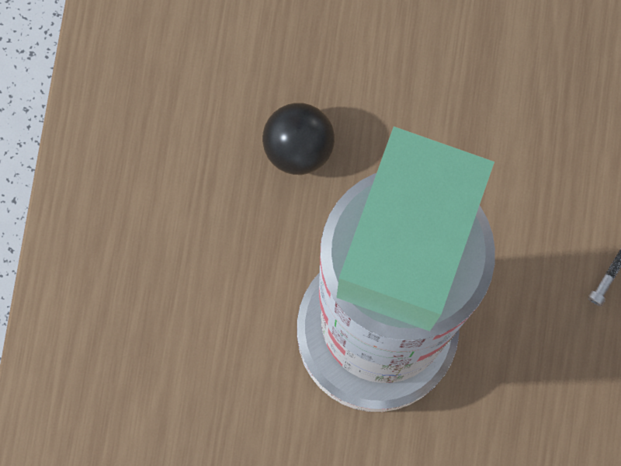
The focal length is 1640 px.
Depth of the bolt at 605,282 from the viewer? Give it in centimeters. 88.7cm
Pick the nearer of the ball at 298,138 and the block at 414,229. the block
Depth reading at the spot at pixel 216,374? Give it in centimeters. 88.6cm
